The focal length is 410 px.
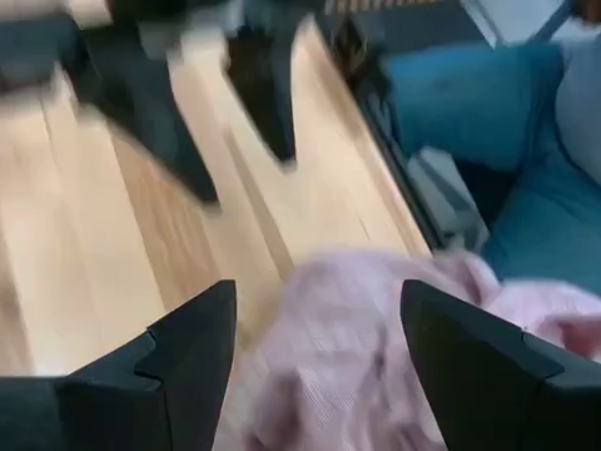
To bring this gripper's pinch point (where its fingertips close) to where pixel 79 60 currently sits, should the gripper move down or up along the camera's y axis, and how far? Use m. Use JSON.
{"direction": "up", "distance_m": 0.084}

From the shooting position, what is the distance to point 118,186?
30.7 centimetres

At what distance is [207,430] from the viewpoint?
81 millimetres

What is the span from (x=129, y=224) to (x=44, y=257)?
61 millimetres

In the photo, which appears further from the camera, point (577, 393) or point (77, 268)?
point (77, 268)

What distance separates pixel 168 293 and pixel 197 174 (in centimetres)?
13.4

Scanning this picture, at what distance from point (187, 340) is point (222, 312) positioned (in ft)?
0.064

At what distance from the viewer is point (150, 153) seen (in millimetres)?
184

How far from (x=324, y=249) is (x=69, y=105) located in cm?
24.1

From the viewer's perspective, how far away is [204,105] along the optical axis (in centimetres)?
35.7

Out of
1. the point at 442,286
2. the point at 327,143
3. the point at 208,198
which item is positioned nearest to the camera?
the point at 208,198

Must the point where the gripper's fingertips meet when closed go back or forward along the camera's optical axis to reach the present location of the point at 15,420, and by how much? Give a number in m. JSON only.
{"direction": "back", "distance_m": 0.076}

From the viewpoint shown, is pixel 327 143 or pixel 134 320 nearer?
pixel 134 320

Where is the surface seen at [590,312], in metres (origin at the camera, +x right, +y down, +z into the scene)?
(0.155, 0.047, 0.224)

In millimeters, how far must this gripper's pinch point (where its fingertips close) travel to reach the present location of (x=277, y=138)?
138

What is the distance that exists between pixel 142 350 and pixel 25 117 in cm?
32.2

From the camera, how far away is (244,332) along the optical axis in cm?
29.6

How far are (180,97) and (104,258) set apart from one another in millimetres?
158

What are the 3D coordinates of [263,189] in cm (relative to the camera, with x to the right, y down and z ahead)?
(-3.2, -3.0, 34.4)

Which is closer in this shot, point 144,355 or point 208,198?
point 144,355

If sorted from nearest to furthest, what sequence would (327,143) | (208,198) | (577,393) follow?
(577,393)
(208,198)
(327,143)

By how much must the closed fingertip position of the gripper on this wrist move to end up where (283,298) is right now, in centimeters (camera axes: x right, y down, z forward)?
(-1.7, 3.4, 19.0)

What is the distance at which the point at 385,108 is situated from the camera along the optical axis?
0.403 metres

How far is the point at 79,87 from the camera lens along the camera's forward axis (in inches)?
6.44

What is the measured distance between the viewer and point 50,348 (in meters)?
0.253

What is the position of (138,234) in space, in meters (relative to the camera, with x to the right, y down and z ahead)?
(-0.122, 0.007, 0.298)

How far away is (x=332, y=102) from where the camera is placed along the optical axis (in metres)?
0.402
